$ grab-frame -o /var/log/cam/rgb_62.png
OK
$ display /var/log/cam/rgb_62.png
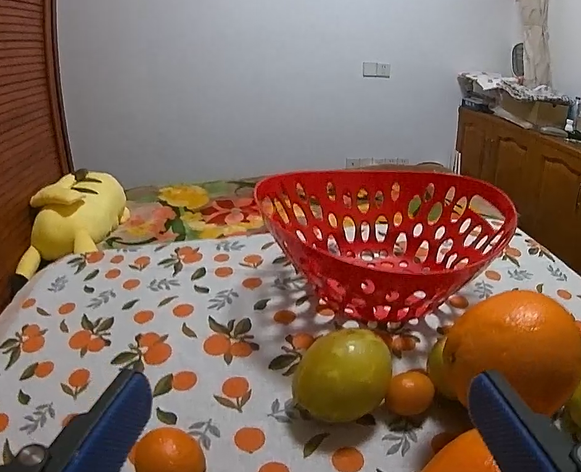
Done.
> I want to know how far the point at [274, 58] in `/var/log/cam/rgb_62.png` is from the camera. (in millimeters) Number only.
1992
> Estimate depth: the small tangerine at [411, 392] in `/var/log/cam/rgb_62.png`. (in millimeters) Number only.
231
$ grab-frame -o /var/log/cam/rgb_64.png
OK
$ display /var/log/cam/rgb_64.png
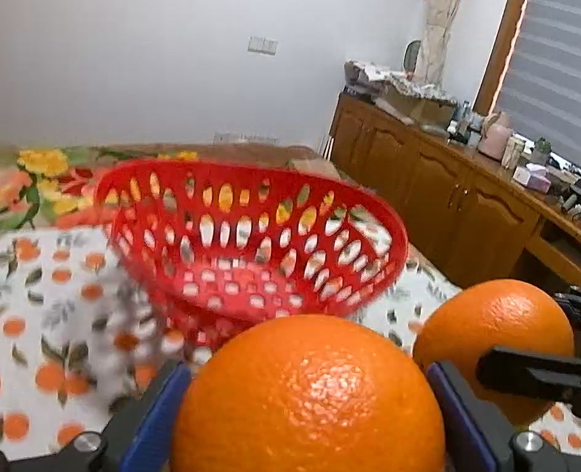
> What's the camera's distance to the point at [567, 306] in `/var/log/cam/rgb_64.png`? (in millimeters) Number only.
178
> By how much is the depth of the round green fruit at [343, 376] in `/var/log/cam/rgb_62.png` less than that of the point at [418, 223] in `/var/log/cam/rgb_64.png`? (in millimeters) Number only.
1567
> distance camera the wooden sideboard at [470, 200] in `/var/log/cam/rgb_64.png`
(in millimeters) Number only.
1492
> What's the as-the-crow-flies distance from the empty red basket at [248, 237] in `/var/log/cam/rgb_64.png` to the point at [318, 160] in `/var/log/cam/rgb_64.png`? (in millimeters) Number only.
1283
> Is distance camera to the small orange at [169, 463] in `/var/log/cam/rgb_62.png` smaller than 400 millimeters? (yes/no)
Yes.
